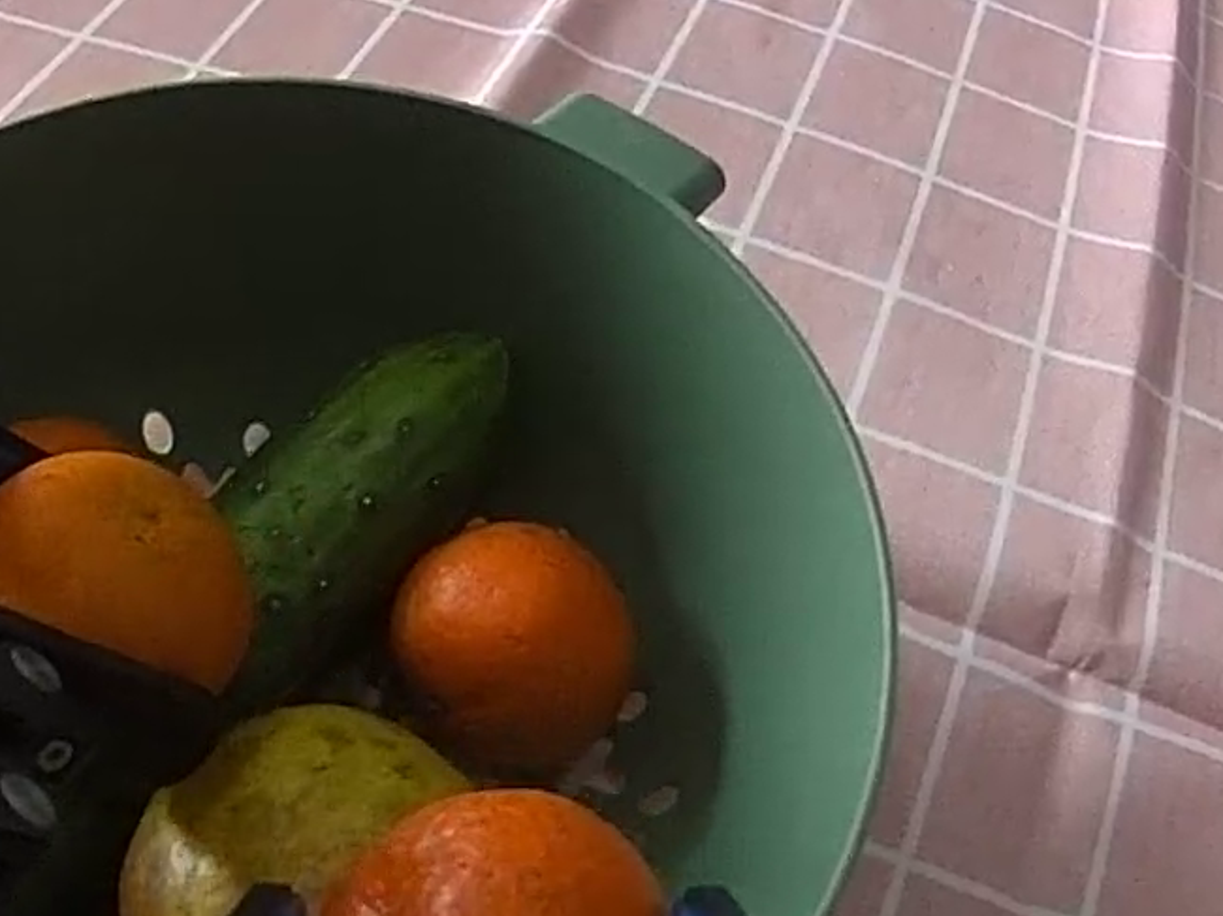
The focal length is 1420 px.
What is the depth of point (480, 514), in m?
0.258
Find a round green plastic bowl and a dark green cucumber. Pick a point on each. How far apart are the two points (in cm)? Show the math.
Round green plastic bowl: pixel (194, 256), depth ≈ 25.4 cm
Dark green cucumber: pixel (341, 503), depth ≈ 23.4 cm
Gap in the image plane ≈ 5.6 cm
Depth gap = 25.4 - 23.4 = 2.0 cm
Distance = √(gap in the image plane² + depth gap²) = √(5.6² + 2.0²) = 5.9 cm
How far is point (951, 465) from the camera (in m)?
0.294
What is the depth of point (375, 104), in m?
0.233
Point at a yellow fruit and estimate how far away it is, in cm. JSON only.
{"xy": [300, 792], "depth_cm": 19.0}
